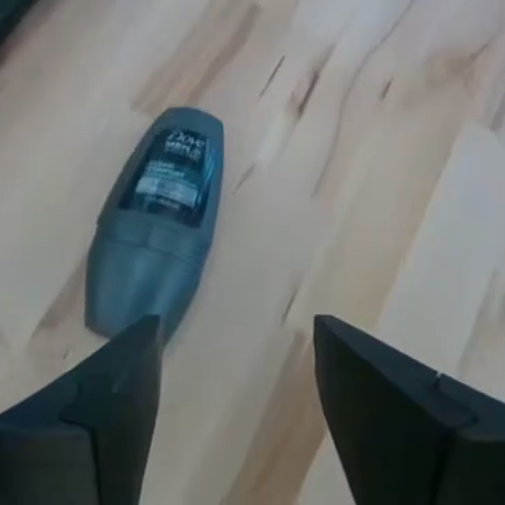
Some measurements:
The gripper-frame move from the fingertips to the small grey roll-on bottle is 1 inch left, 0 inches up and 3 inches forward.
